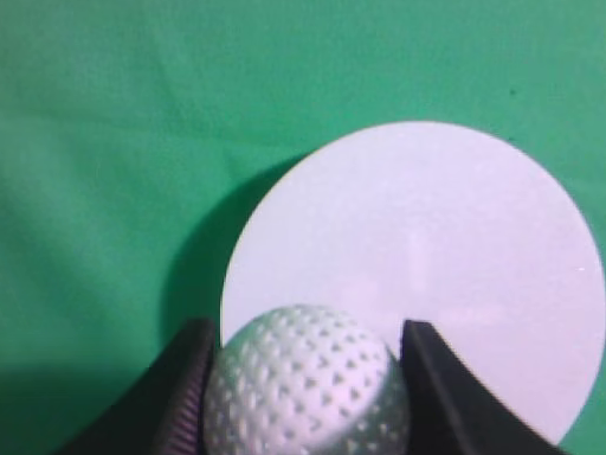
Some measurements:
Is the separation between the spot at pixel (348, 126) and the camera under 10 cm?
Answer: No.
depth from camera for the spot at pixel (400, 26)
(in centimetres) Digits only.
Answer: 19.4
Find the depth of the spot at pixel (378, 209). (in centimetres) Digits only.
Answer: 18.2
